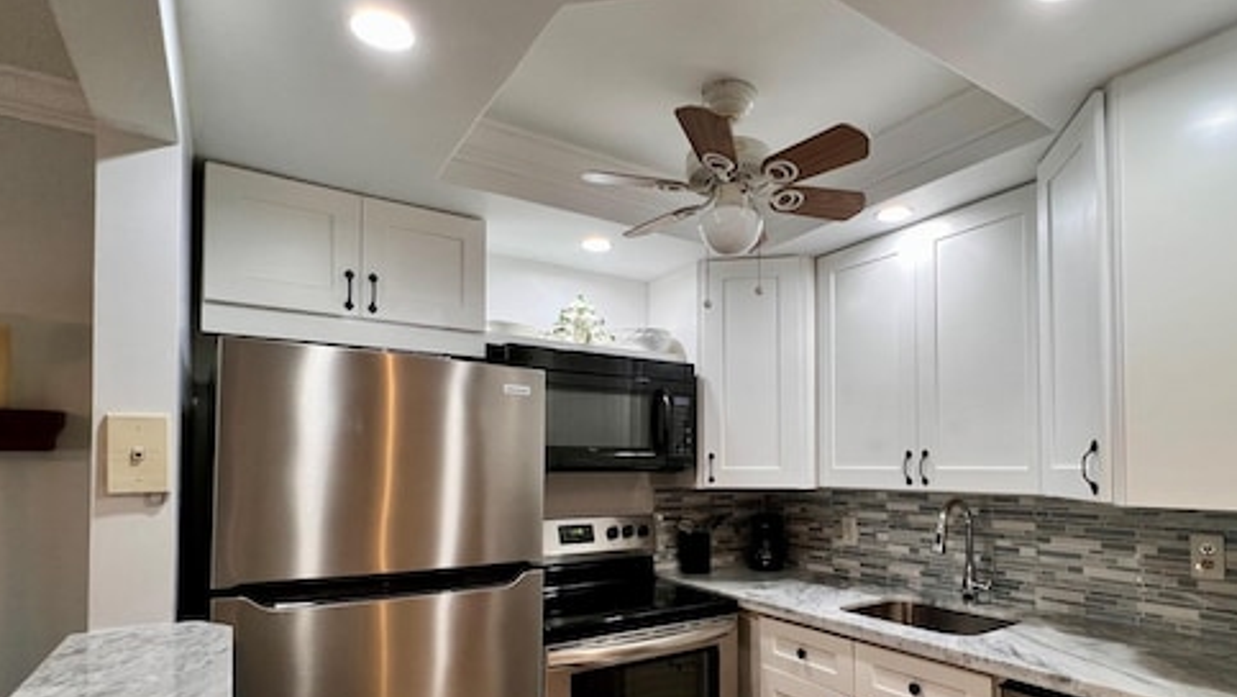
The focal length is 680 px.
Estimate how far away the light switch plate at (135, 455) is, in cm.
132.0
